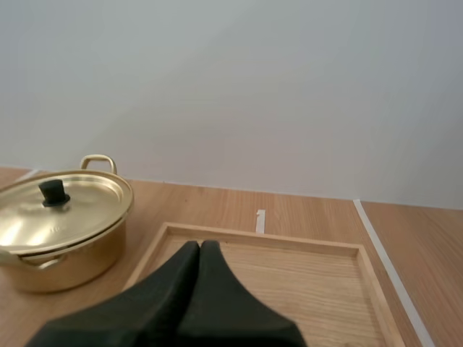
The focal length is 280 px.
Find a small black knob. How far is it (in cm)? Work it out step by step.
Position in the image: (52, 188)
Edge pixels: (52, 180), (57, 205)
Apparent size = √((57 − 52)² + (205 − 180)²) = 25 px
Real size ≈ 2.9 cm
Depth = focal length × real size / apparent size = 280 × 2.9 / 25 = 32.5 cm
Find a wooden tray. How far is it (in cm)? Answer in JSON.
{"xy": [320, 283], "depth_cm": 31.5}
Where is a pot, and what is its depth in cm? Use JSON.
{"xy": [63, 218], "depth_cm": 30.0}
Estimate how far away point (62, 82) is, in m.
0.464
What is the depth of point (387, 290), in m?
0.318
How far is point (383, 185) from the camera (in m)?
0.478
